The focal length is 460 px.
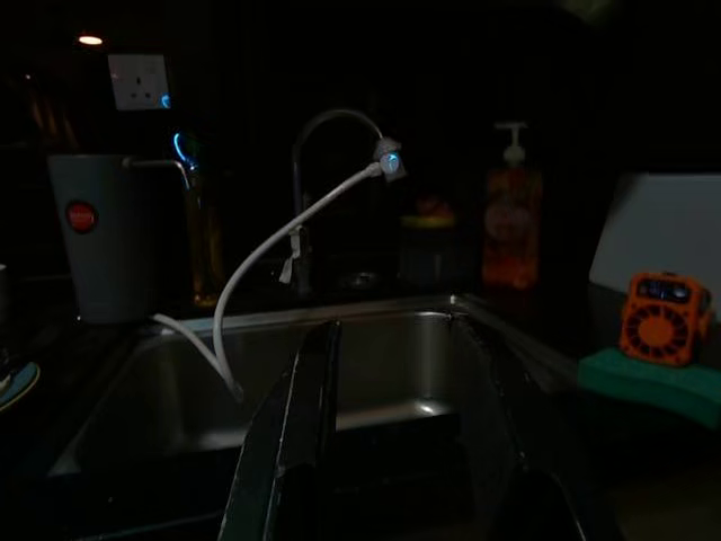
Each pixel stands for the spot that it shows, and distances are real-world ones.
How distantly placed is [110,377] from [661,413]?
1.924 feet

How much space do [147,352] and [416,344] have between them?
42.3 cm

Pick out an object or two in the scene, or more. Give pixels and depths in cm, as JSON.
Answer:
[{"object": "tap", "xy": [389, 160], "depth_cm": 67.5}]

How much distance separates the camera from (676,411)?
385 mm

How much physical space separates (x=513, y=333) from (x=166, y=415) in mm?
514

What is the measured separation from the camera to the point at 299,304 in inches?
30.22

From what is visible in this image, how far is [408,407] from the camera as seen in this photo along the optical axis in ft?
2.639

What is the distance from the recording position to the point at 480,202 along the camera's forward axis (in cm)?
82.3

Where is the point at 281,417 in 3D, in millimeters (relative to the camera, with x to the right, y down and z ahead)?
(-13, 24, 72)

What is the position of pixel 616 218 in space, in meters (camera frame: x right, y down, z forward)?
(0.435, -0.077, 0.781)

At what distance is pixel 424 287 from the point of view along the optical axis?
84.4cm

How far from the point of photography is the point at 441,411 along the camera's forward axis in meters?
0.778

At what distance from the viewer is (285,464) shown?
64 millimetres

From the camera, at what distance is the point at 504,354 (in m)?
0.087

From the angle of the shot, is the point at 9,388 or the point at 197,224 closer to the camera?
the point at 9,388

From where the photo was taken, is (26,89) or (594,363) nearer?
(594,363)

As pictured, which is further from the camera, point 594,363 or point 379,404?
point 379,404

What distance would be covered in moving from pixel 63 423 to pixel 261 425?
1.546ft
